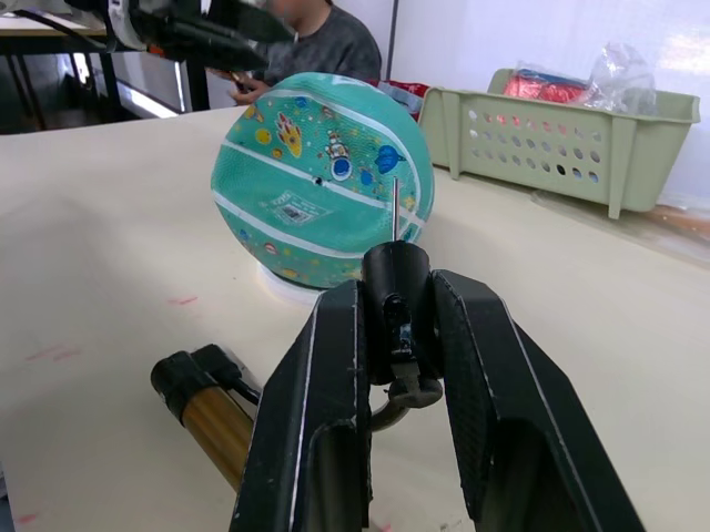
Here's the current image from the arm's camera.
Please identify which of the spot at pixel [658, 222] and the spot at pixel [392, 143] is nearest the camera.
the spot at pixel [392, 143]
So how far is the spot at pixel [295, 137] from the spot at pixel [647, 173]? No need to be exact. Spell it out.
three hundred ninety-six millimetres
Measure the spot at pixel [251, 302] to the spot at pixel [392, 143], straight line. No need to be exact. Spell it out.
one hundred fifty-eight millimetres
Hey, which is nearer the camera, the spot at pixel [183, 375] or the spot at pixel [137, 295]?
the spot at pixel [183, 375]
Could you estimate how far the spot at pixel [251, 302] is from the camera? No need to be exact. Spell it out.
three hundred thirty-four millimetres
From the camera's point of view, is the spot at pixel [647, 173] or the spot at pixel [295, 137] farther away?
the spot at pixel [647, 173]
